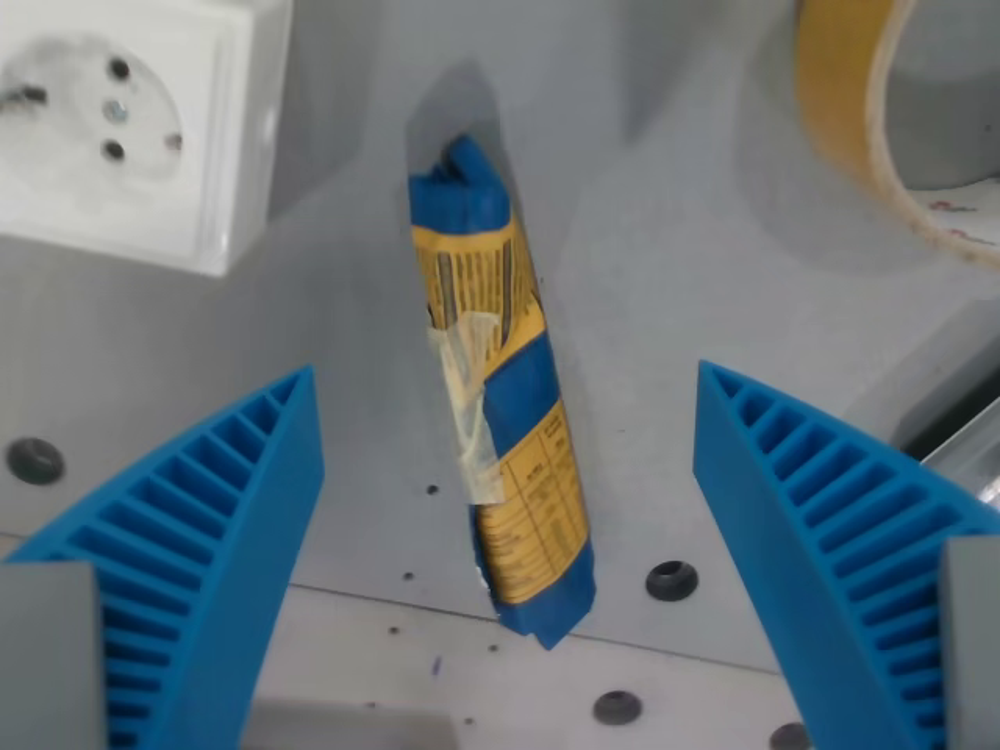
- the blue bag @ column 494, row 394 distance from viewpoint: 26cm
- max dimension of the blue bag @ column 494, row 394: 15cm
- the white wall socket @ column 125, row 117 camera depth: 22cm
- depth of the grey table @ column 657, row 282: 27cm
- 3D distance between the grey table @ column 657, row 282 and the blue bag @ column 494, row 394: 6cm
